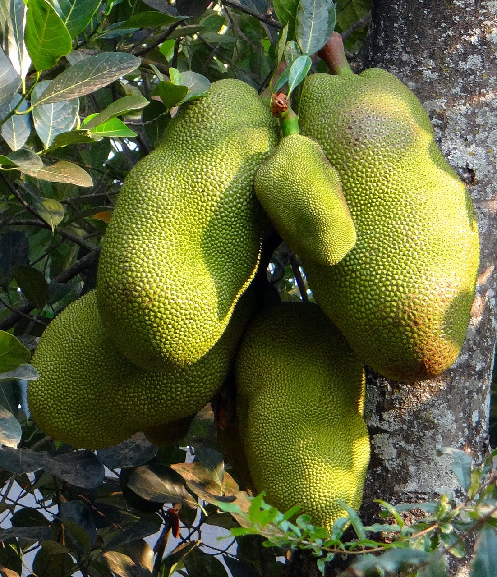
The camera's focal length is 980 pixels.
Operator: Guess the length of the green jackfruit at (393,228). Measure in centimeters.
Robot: 39.9
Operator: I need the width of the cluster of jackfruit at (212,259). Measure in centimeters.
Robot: 61.1
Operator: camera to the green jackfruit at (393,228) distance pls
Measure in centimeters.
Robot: 123.9
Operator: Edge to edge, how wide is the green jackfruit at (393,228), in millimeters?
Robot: 226
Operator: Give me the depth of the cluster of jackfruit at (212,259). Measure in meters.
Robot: 1.279
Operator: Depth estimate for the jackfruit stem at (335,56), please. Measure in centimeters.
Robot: 141.5
